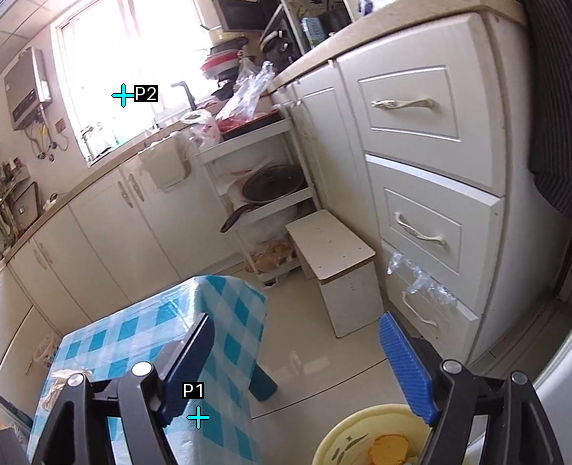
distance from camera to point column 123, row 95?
roughly 128 centimeters
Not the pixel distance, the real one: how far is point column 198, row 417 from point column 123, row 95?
roughly 185 centimeters
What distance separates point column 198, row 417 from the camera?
roughly 23 centimeters
